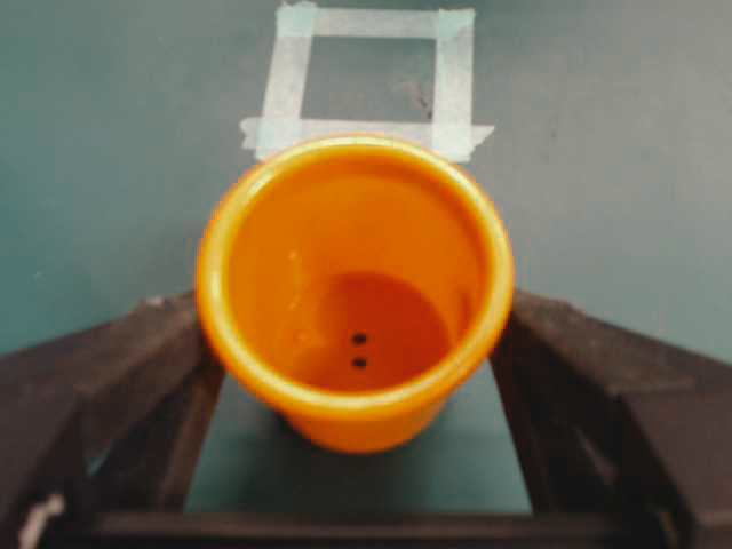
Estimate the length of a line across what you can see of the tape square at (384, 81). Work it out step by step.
True size ≈ 6.1 cm
Edge pixels: (268, 80), (472, 82)
Apparent size = √((472 - 268)² + (82 - 80)²) = 204 px
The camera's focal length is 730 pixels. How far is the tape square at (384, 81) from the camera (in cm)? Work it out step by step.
Depth = focal length × true size / apparent size = 730 × 6.1 / 204 = 21.8 cm
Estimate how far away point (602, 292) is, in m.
0.181
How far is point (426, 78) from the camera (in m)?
0.217
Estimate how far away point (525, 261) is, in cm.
18.5
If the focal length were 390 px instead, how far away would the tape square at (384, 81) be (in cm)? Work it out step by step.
Depth = focal length × true size / apparent size = 390 × 6.1 / 204 = 11.7 cm
